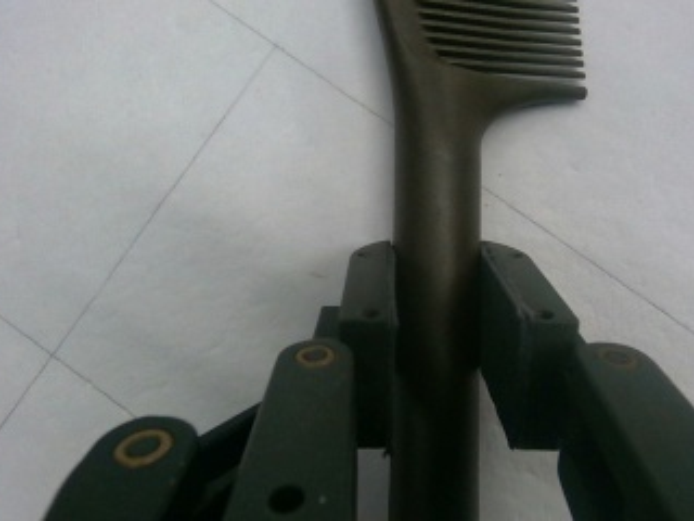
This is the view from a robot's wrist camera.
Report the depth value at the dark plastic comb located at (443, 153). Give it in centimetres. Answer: Estimated at 8.7 cm.
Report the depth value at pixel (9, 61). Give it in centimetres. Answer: Estimated at 12.5 cm.
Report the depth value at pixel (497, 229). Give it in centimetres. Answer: Estimated at 10.8 cm.
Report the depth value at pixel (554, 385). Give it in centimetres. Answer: Estimated at 7.0 cm.
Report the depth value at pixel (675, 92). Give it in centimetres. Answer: Estimated at 10.4 cm.
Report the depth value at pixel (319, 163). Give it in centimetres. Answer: Estimated at 11.4 cm.
